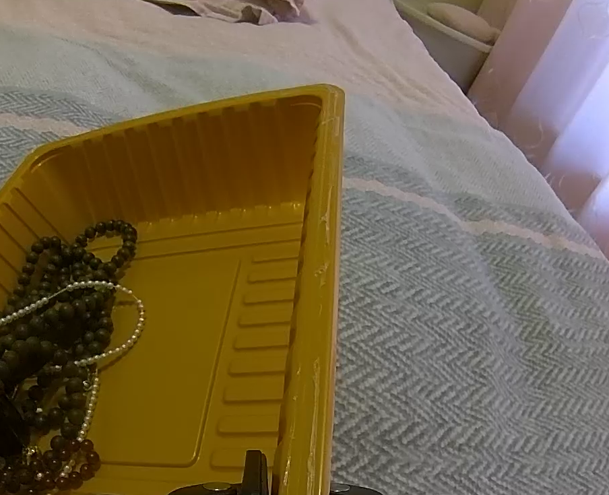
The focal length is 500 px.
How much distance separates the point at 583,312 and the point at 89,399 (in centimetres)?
43.0

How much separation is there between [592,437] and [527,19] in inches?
64.90

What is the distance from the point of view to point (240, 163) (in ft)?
0.988

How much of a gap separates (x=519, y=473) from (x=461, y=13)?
5.766ft

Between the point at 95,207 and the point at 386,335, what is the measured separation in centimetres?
20.9

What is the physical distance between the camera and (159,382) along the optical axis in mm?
218

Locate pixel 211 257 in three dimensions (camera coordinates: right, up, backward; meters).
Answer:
(-0.052, -0.005, -0.281)

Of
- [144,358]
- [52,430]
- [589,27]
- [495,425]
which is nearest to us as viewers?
[52,430]

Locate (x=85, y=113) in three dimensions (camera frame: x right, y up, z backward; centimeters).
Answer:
(-19.3, 12.8, -41.8)

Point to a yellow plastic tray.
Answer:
(313, 296)

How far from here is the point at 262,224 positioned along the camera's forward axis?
0.969ft

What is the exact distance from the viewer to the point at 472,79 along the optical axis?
5.781ft

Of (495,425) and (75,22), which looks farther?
(75,22)

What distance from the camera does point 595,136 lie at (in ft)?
4.099

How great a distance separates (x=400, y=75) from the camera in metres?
0.833

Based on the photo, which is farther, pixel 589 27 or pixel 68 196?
pixel 589 27

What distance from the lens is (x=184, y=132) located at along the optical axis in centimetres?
29.6

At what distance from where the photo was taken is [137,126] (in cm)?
29.7
